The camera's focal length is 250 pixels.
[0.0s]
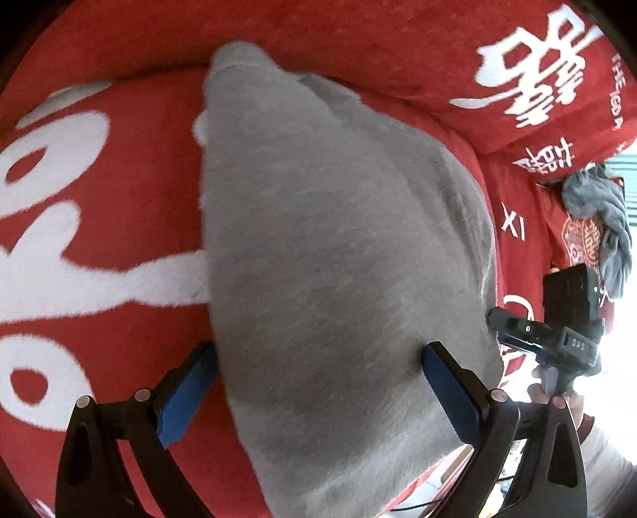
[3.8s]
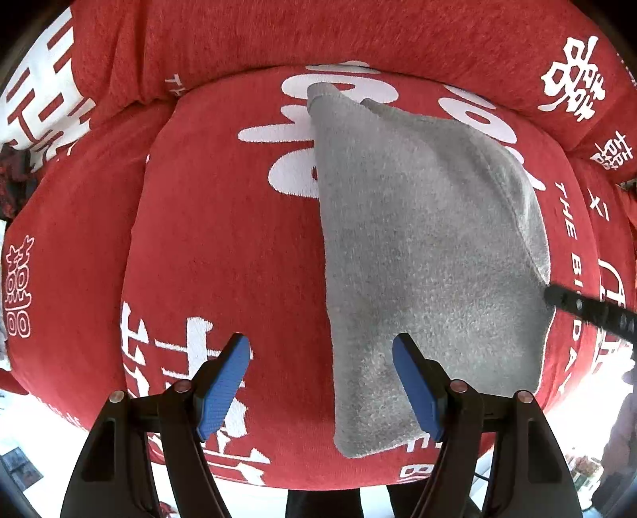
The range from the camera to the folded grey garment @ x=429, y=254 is 6 inches.
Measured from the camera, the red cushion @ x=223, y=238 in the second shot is 8 inches away.
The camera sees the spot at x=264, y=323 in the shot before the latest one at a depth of 3 inches.
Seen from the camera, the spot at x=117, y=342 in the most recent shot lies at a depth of 8 inches.
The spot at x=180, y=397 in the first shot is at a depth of 3 inches.
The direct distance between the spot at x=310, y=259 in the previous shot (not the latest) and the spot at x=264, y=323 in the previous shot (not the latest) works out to 1 inch.
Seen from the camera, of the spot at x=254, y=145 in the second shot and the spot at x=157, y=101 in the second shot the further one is the spot at x=157, y=101 in the second shot.
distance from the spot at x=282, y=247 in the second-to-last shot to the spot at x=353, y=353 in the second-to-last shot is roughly 2 inches
